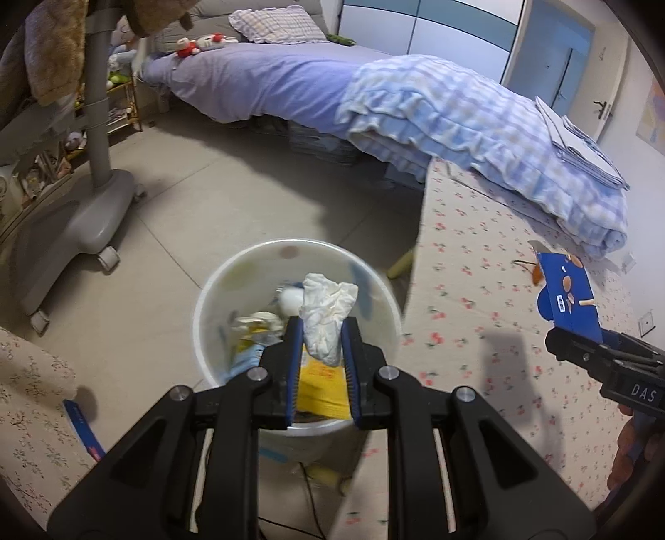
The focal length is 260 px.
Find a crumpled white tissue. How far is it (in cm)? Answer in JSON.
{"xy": [328, 312], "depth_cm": 12.5}
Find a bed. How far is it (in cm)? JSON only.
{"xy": [266, 79], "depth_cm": 61.9}
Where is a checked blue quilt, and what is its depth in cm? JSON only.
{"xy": [478, 137], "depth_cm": 36.0}
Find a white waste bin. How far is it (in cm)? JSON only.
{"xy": [216, 291], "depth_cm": 22.0}
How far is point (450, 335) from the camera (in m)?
0.210
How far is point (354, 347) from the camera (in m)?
0.094
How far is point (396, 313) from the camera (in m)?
0.225
